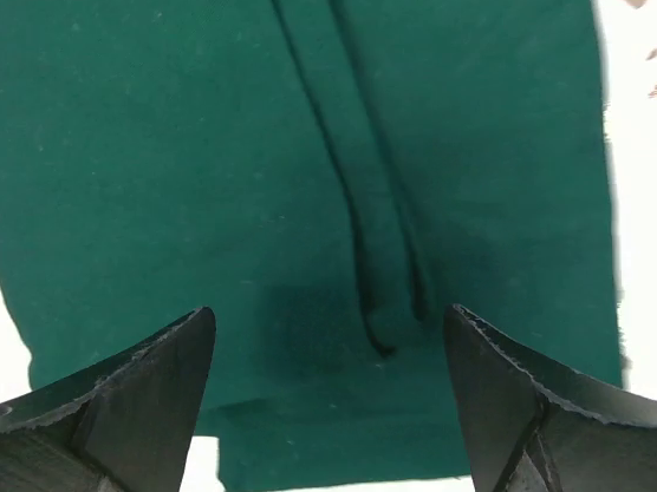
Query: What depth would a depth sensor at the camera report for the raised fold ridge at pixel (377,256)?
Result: Around 17.4 cm.
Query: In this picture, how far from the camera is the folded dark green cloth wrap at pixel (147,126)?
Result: Around 17.9 cm.
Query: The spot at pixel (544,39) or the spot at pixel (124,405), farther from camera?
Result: The spot at pixel (544,39).
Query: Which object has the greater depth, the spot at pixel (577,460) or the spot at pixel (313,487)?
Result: The spot at pixel (313,487).
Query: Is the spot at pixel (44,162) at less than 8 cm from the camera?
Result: No.
